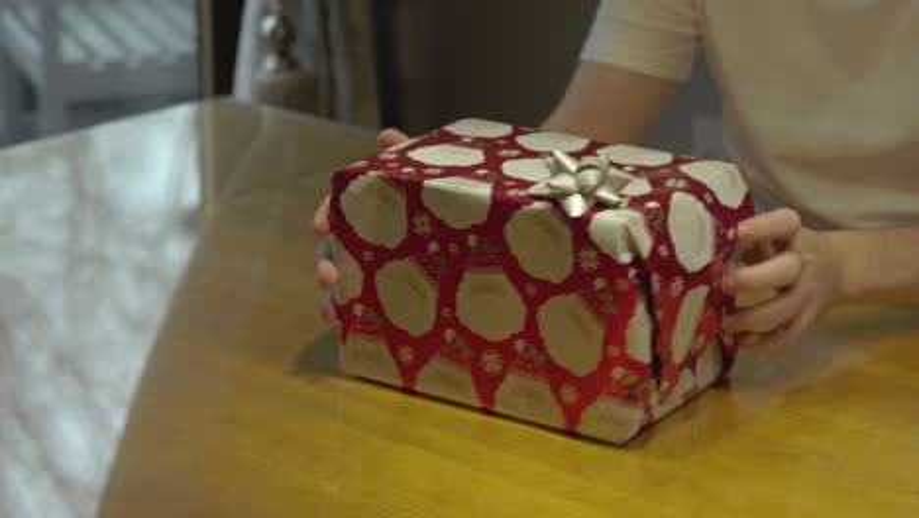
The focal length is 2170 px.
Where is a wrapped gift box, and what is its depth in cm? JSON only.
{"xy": [539, 273], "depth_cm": 160.9}
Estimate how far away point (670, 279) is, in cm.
159.8
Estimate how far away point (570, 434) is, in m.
1.66
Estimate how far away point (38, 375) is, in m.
1.76
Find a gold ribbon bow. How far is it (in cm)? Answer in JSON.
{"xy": [582, 183], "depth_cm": 158.4}
